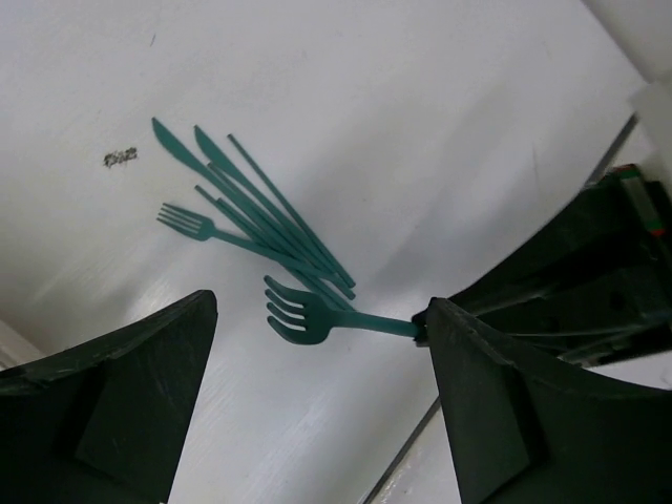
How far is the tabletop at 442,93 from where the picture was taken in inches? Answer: 18.2 in
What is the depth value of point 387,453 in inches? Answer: 16.3 in
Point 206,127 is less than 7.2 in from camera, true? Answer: No
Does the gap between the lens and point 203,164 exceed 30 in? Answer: No
